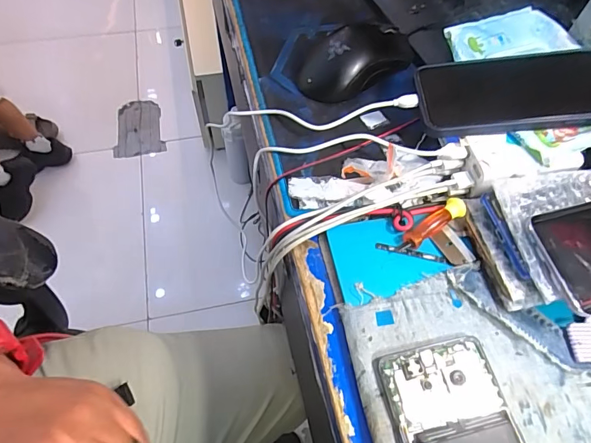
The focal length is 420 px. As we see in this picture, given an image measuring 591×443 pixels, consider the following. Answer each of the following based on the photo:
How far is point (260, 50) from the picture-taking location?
0.466m

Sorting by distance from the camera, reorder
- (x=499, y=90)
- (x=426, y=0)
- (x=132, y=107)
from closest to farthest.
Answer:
1. (x=499, y=90)
2. (x=426, y=0)
3. (x=132, y=107)

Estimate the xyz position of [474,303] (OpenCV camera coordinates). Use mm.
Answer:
(130, 60, 305)

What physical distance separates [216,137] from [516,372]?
1242 mm

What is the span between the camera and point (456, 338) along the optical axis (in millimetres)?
290

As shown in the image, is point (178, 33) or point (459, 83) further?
point (178, 33)

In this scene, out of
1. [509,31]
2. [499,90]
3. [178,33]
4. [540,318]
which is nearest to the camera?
[540,318]

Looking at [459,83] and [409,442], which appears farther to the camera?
[459,83]

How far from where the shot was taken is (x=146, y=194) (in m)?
1.524

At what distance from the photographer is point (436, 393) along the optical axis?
269 mm

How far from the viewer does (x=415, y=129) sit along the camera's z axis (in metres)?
0.393

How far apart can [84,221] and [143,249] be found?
8.87 inches

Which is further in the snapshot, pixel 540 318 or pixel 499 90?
pixel 499 90

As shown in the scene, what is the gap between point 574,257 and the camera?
0.539 metres

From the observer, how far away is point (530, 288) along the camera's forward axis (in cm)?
29.7

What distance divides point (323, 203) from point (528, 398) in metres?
0.199

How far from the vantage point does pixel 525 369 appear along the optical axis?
285 millimetres

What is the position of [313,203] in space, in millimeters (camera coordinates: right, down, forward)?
(15, -15, 351)

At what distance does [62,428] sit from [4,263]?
11.94 inches

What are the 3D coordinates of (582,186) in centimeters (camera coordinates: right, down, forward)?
(21.9, -2.7, 32.0)

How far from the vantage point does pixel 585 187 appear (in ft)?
1.052

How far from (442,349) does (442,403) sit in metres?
0.035

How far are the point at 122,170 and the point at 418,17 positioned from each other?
3.892 feet
